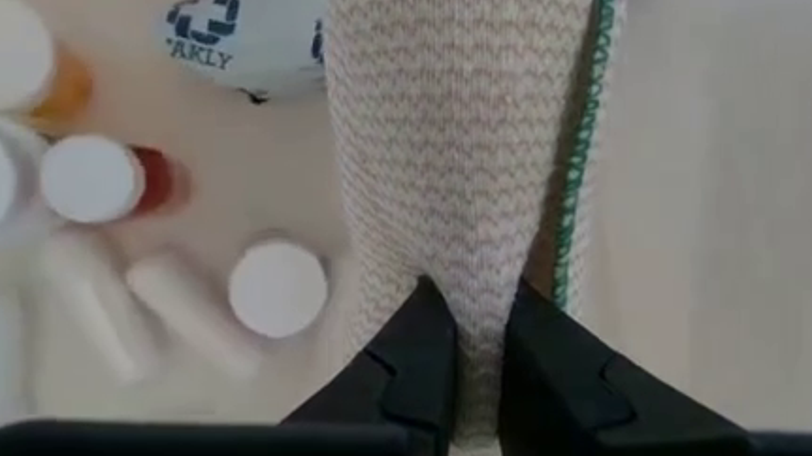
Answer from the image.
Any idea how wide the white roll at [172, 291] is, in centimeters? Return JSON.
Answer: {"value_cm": 2.5}
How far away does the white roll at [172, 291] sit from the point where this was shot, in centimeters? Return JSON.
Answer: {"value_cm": 30.3}
